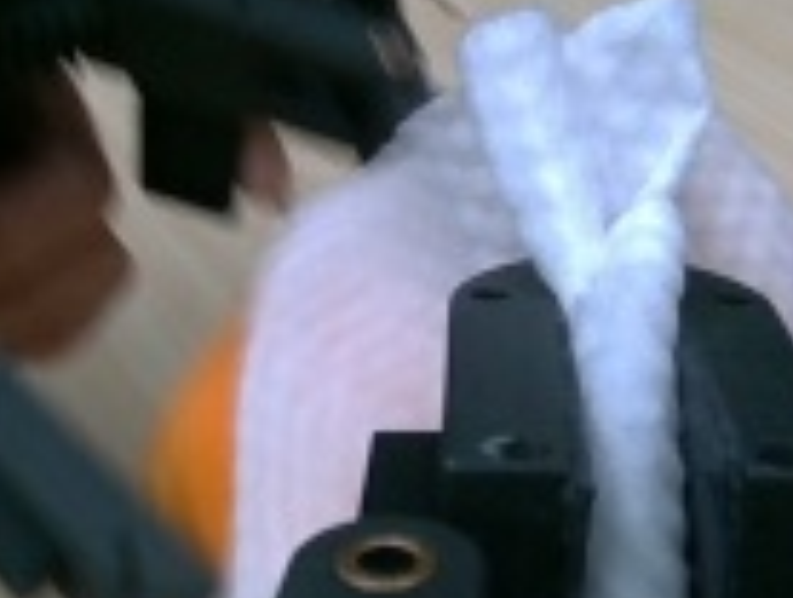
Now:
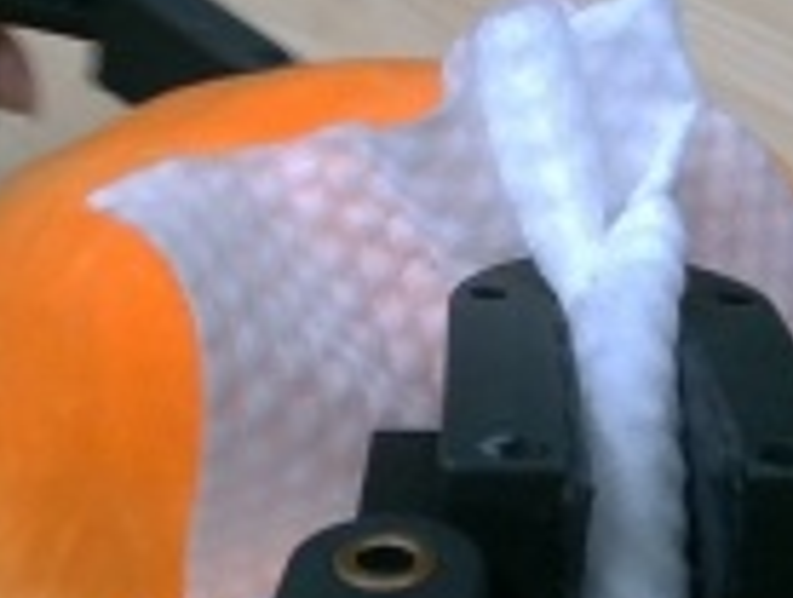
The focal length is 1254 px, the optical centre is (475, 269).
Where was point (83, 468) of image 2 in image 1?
out of view
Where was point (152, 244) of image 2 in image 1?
hidden
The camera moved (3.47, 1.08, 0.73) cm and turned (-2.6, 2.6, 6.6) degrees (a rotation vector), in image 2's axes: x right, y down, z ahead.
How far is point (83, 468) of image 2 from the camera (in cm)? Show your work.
Match in image 1: out of view, so can't triangulate
Depth: about 10.2 cm
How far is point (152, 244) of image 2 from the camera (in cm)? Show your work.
Match in image 1: hidden, so can't triangulate
Depth: about 10.7 cm
